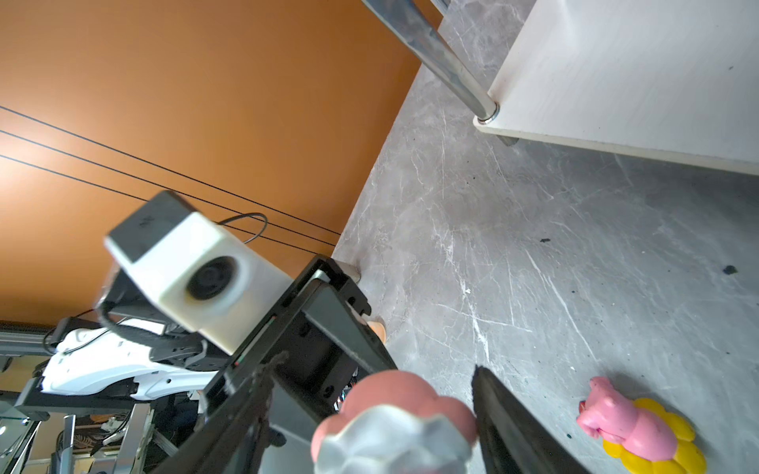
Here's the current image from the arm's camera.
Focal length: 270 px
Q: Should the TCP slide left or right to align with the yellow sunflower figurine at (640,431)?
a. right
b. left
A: a
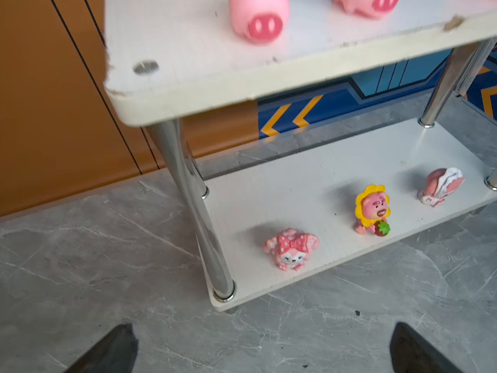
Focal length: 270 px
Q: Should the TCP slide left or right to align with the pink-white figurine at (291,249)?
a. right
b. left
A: a
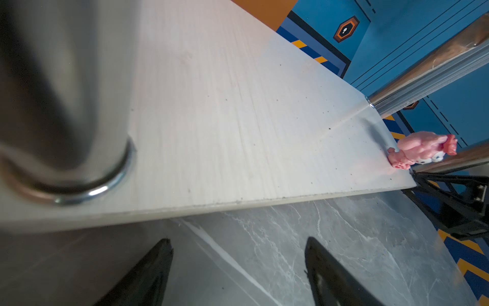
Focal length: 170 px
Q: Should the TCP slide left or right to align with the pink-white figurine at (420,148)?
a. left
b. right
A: b
